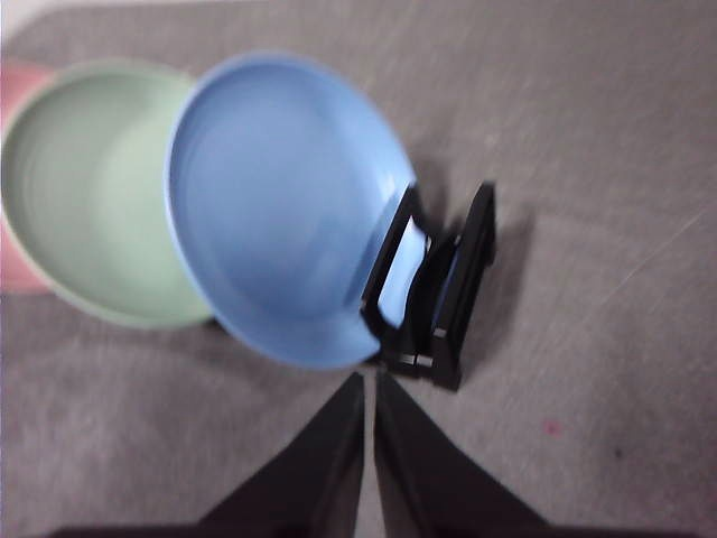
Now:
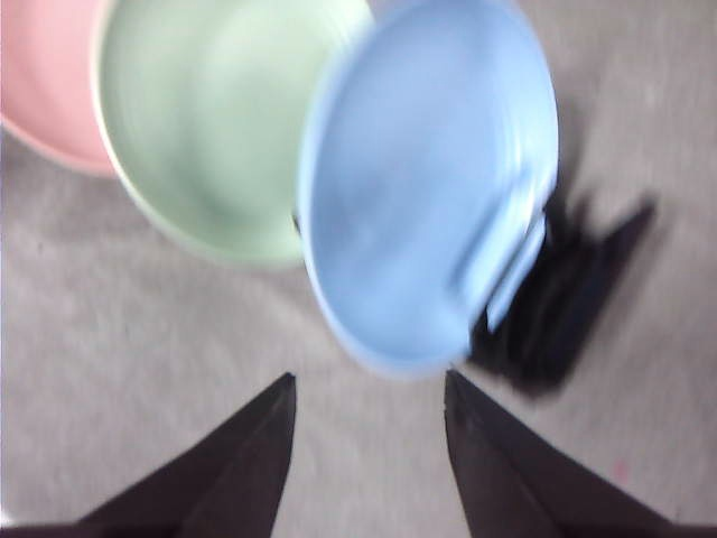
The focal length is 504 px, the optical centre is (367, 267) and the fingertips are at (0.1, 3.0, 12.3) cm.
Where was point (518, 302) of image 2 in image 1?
[412, 299]
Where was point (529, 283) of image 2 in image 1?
[418, 283]
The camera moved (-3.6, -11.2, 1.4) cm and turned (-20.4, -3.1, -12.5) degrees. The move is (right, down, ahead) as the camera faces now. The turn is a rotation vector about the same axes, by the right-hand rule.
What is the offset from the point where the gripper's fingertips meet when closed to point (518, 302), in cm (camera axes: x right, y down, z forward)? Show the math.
In image 1: (412, 299)
Lens distortion: small
With the camera's turn undone = (412, 299) rotated by (20.4, 3.1, 12.5) degrees = (454, 129)
Disparity in y = 129 - 302 = -173 px
Pixels from centre = 129 - 267 = -138 px
Depth = (focal length · move down - pixels from centre · move ahead) / disparity = (504 · (-11.2) - (-138) · 1.4) / (-173) = (-5644.8 - (-193.2)) / (-173) = -5451.6 / (-173) = 31.5 cm
Right of the camera = (x - centre x) · depth / focal length = (518 - 367) · 31.5 / 504 = 9.4 cm
Down from the camera = (y - centre y) · depth / focal length = (302 - 267) · 31.5 / 504 = 2.2 cm
Offset = (right, down, depth) - fingertips = (9.4, 2.2, 31.5) - (0.1, 3.0, 12.3) = (9.3, -0.8, 19.2) cm
Between the fingers? no
